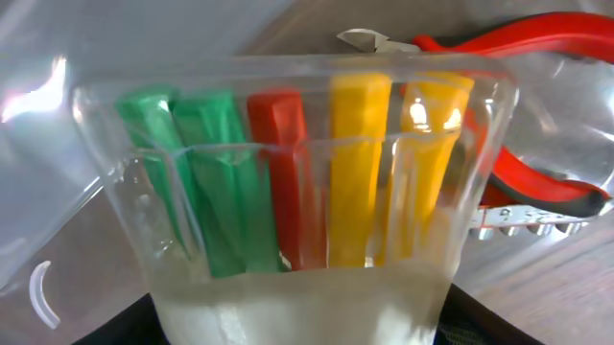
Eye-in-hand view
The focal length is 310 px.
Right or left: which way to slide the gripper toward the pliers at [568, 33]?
Should be right.
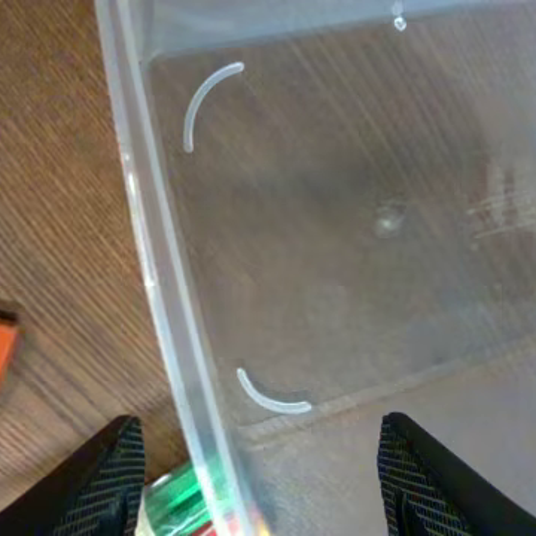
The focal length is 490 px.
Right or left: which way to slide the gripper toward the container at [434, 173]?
Should be right.
